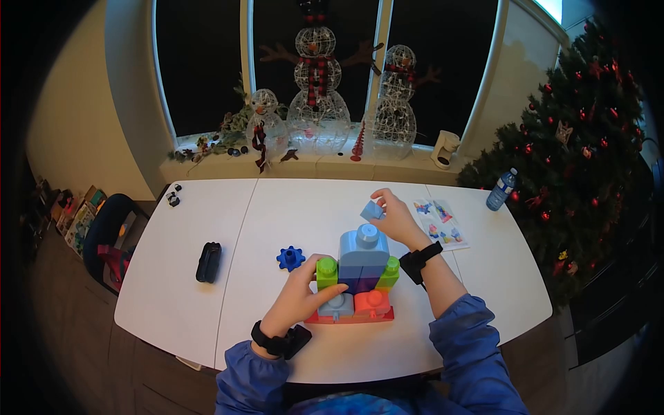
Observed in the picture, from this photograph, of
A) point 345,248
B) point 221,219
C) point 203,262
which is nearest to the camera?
point 345,248

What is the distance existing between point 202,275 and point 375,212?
43.8 cm

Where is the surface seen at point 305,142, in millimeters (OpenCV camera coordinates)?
(-240, -454, 1340)

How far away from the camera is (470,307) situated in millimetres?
275

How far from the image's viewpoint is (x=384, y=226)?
1.334 ft

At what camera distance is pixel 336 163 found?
4.613 ft

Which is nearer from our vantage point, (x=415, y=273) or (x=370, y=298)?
(x=370, y=298)

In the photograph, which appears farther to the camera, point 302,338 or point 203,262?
point 203,262

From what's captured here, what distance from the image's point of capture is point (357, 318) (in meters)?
0.37

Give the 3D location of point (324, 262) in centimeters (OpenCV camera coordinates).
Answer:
(-2.5, 7.1, 29.1)

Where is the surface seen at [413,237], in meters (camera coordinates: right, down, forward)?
(0.130, 0.047, 0.369)

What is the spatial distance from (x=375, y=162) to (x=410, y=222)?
1086 millimetres

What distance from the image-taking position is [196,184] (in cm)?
63.3

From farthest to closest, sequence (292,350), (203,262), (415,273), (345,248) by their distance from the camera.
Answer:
(203,262)
(415,273)
(292,350)
(345,248)

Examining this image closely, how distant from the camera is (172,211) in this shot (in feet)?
1.71

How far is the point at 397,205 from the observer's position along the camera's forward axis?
404mm

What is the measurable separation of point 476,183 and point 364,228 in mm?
1107

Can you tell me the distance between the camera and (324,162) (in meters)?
1.40

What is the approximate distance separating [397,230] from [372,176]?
109.5 cm

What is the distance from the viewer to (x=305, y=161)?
4.502 ft

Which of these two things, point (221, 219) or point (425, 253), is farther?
point (221, 219)

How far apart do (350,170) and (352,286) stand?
1141 mm

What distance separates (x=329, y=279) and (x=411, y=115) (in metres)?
1.31
